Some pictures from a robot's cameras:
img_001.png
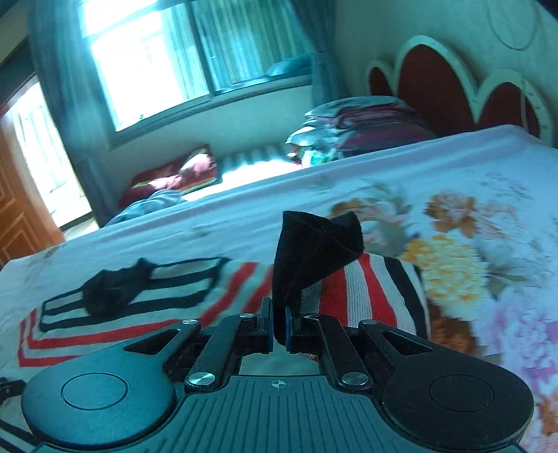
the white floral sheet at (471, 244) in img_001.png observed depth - 10.6 inches
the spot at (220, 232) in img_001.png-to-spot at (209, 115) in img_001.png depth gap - 49.6 inches
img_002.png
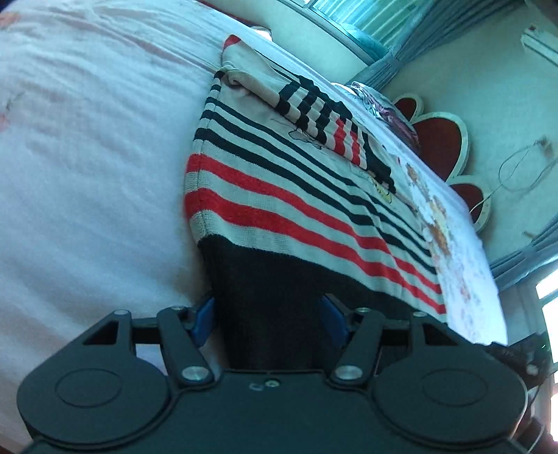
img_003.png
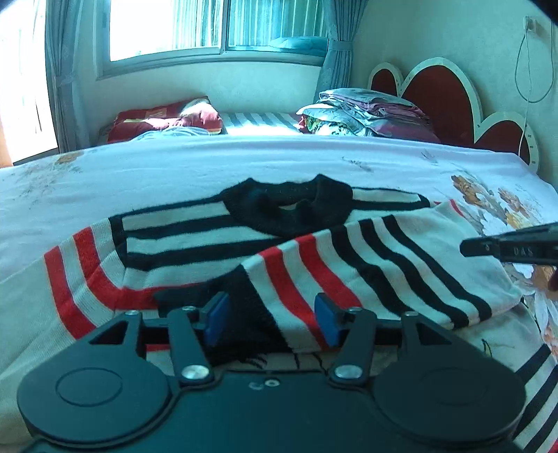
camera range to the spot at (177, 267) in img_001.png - 14.4 inches
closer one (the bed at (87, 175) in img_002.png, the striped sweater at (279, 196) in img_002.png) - the bed
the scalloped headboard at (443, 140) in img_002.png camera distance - 58.8 inches
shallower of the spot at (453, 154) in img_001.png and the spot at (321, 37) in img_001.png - the spot at (453, 154) in img_001.png
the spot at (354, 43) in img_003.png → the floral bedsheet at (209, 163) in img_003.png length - 74.9 inches
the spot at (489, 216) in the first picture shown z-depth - 11.5 inches
